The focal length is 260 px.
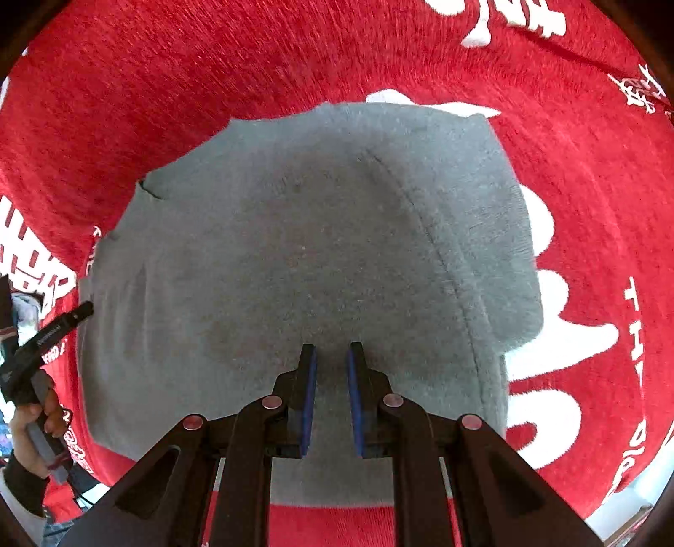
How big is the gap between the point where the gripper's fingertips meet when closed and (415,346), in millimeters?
42

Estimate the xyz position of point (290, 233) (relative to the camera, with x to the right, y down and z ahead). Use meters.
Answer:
(-0.024, -0.031, 0.150)

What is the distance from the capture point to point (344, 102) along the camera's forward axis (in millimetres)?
171

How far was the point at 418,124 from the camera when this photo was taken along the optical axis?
0.475 feet

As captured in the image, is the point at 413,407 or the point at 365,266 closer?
the point at 413,407

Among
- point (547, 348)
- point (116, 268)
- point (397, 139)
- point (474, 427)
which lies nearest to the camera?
point (474, 427)

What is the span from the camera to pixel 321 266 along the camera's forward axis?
0.14 meters

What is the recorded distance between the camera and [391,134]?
14.8 cm

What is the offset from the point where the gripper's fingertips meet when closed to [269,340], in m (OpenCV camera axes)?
(-0.035, -0.007, 0.009)

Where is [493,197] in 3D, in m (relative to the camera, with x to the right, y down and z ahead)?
(0.092, -0.051, 0.119)

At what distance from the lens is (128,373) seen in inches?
6.64

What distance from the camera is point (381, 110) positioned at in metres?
0.16

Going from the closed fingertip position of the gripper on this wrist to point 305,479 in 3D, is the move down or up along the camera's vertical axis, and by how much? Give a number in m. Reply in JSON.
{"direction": "down", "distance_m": 0.070}

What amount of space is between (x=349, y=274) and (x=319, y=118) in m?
0.13

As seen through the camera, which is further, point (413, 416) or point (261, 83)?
point (261, 83)

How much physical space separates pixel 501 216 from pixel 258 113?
0.673 ft

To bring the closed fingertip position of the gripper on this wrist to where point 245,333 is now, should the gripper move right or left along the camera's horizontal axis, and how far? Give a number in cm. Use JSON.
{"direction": "left", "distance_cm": 5.1}

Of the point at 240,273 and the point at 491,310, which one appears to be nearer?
the point at 491,310

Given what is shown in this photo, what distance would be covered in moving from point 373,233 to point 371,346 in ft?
0.19

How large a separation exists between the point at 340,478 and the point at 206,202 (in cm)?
21.0

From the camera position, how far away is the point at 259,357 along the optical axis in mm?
137

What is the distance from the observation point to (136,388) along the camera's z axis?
16.2 cm

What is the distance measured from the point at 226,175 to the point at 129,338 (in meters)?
0.17

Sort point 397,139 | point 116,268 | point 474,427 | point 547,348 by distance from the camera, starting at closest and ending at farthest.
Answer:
point 474,427 → point 547,348 → point 397,139 → point 116,268

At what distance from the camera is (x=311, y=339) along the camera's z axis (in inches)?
5.17

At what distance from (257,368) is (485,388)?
120mm

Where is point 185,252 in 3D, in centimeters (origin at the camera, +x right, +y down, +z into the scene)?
(-11.1, -2.6, 17.5)
